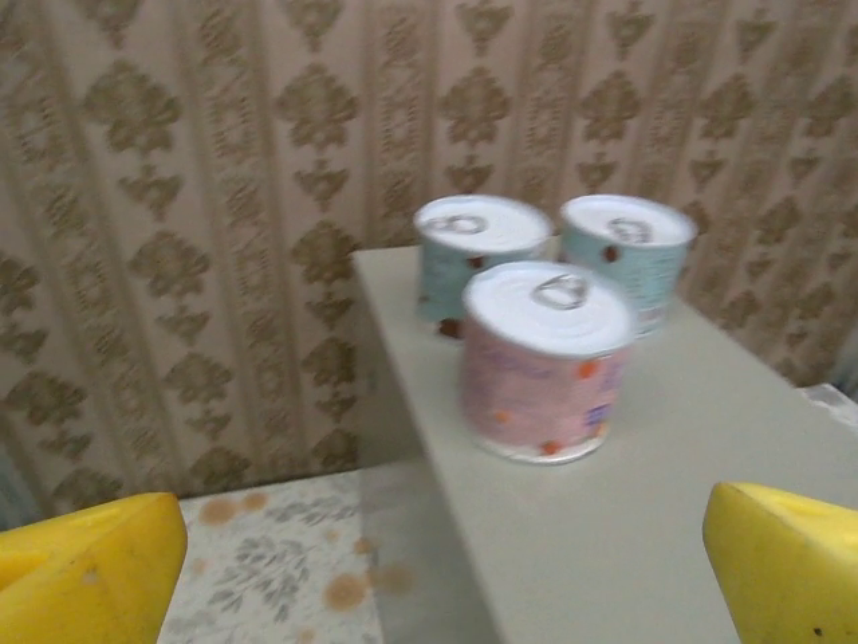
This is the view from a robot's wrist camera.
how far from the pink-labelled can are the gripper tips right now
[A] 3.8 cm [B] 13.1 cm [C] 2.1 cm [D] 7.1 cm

B

